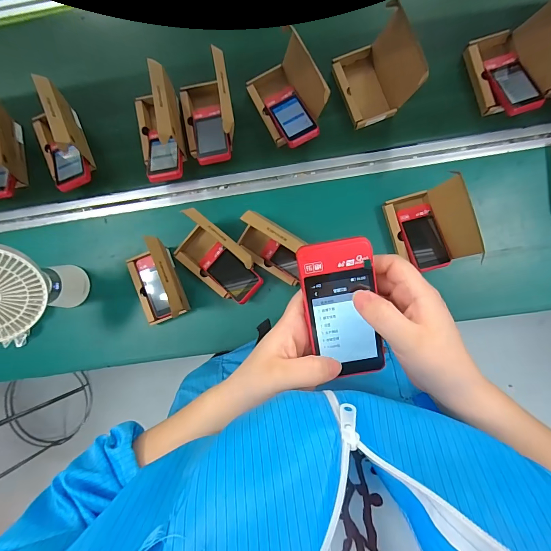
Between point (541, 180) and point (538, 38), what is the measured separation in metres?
0.283

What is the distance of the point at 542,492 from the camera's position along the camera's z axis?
0.641 feet

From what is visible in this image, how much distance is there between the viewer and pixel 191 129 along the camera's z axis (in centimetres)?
68.9

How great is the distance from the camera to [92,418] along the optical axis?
1.483 meters

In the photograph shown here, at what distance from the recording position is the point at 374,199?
672 mm

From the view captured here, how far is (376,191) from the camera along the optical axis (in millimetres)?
676

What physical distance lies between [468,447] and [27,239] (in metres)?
0.818

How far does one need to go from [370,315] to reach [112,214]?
611 mm

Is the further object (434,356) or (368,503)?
(434,356)

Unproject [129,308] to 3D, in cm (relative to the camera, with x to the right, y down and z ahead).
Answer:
(-29.5, 6.6, 67.6)

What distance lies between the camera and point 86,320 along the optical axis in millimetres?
681

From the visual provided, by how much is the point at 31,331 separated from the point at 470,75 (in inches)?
41.33

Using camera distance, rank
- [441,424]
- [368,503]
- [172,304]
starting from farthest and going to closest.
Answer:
1. [172,304]
2. [441,424]
3. [368,503]

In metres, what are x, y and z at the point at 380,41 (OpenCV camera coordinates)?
(0.210, -0.469, 0.672)

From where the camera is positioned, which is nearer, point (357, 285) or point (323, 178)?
point (357, 285)

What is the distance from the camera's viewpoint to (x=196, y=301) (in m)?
0.671

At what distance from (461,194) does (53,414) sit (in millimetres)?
1734

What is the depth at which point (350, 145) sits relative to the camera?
69.2 centimetres

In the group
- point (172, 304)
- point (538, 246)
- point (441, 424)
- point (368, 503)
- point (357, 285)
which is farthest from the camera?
point (538, 246)

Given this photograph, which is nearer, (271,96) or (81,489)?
(81,489)

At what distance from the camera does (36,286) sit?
506 millimetres

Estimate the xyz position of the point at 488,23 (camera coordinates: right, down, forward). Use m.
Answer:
(0.467, -0.553, 0.736)

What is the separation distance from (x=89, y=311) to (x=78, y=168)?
284 millimetres
